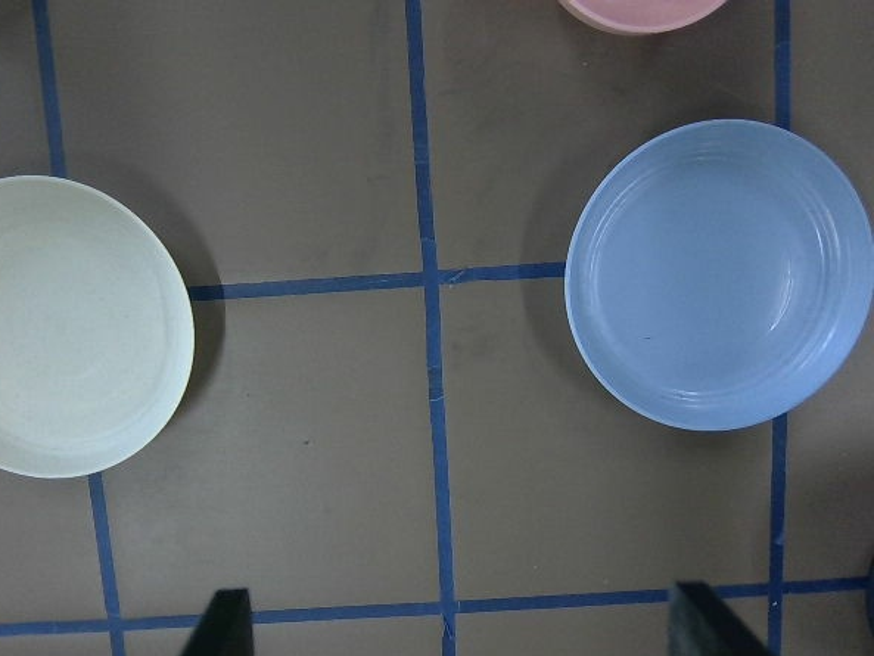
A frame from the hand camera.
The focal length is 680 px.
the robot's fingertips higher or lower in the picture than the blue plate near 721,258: Lower
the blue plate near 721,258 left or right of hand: Right
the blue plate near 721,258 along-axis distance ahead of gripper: 31.0 centimeters
